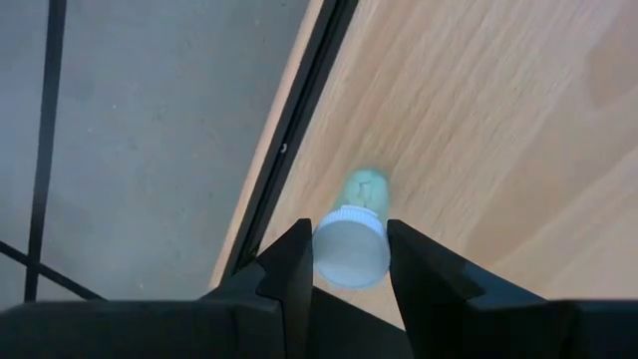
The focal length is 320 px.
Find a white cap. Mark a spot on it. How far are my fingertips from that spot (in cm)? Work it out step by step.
Where the fingertips would meet: at (351, 239), depth: about 11.0 cm
White cap: at (351, 245), depth: about 9.9 cm
Forward = object depth - fingertip depth = 9.9 - 11.0 = -1.1 cm
Right of the fingertips: about -0.1 cm
Down from the fingertips: about 0.0 cm
Distance = sqrt(forward^2 + right^2 + down^2) = sqrt((-1.1)^2 + (-0.1)^2 + 0.0^2) = 1.1 cm
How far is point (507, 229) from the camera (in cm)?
15.2
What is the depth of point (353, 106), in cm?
15.0
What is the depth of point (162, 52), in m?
1.014
